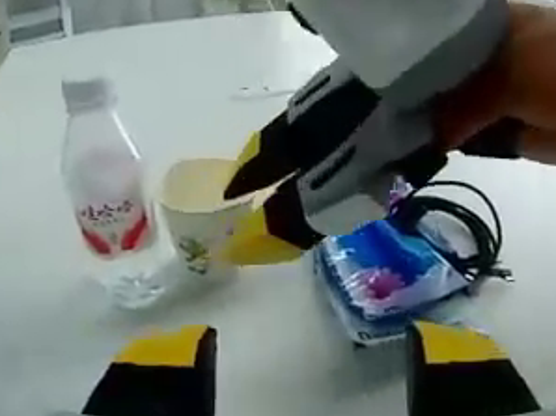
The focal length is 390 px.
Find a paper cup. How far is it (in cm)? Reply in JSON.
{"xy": [198, 217], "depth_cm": 25.2}
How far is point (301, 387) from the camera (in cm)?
22.7
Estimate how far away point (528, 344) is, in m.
0.256
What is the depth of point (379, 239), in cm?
30.1
